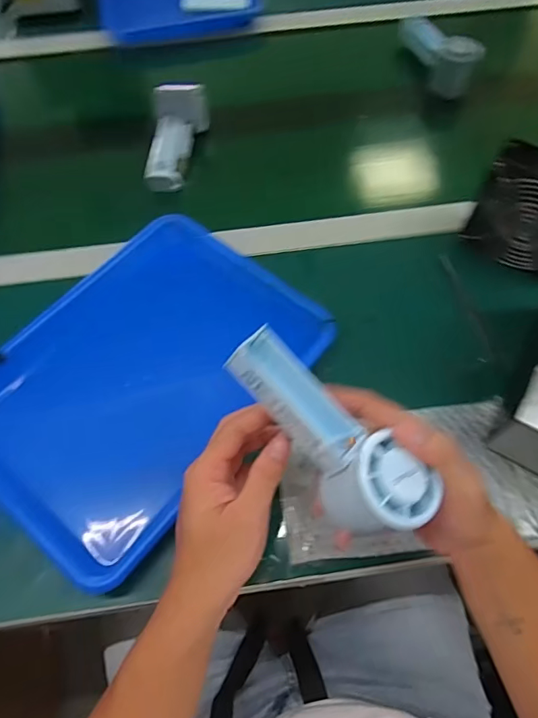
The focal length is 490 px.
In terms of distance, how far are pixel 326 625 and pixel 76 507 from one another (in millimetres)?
312

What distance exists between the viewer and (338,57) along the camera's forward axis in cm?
77.8

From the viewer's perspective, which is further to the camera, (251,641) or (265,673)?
(251,641)

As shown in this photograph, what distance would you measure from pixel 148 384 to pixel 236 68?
57.4 centimetres

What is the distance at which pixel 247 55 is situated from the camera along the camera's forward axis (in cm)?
79.4

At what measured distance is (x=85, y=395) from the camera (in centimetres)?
51.6

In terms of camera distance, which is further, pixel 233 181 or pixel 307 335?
pixel 233 181

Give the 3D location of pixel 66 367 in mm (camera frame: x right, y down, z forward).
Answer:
(-211, 9, 513)

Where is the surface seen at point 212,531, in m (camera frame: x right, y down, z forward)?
(-0.036, 0.110, 0.316)

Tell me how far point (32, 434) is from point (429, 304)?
443mm

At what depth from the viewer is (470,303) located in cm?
53.7

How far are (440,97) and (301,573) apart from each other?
2.191ft

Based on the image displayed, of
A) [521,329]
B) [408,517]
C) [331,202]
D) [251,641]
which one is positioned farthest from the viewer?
[331,202]

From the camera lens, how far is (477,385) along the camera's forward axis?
515 millimetres

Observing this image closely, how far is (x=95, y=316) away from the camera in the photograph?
526 millimetres

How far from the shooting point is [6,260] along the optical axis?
590 mm

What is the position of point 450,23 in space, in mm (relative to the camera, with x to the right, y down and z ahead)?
(369, -680, 1003)

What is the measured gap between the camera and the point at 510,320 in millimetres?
512

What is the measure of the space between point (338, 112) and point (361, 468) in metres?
0.712

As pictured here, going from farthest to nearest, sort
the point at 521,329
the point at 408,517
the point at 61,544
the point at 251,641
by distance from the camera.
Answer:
the point at 251,641 > the point at 521,329 > the point at 61,544 > the point at 408,517

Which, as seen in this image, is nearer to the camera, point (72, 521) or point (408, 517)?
point (408, 517)

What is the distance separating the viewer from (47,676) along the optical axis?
65.3cm

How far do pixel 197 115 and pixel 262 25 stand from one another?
249 mm
